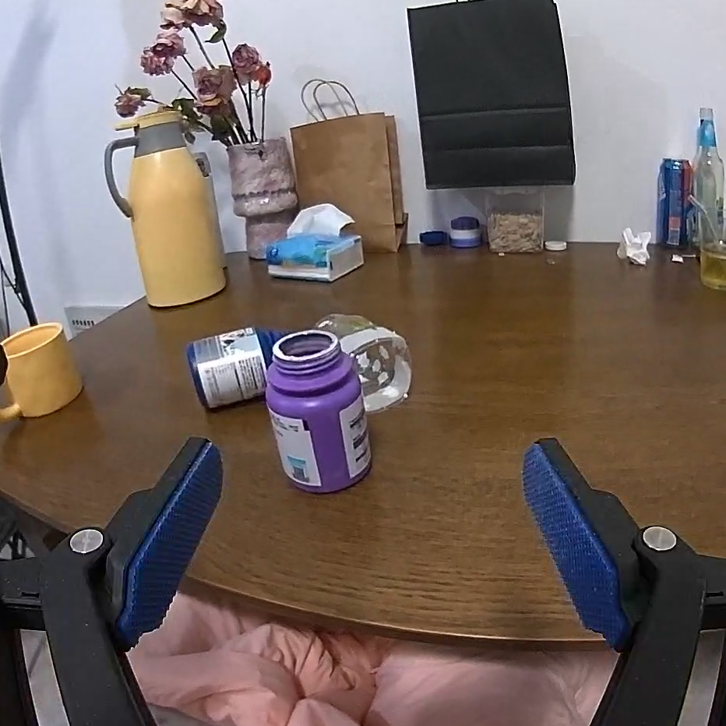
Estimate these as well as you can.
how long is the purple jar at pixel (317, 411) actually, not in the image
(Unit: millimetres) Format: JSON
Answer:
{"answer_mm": 108}
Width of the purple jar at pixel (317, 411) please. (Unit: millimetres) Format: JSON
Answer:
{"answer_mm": 59}
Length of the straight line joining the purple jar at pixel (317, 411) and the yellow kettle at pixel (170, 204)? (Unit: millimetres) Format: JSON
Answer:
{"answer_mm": 526}
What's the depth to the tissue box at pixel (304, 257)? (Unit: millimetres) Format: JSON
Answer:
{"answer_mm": 751}
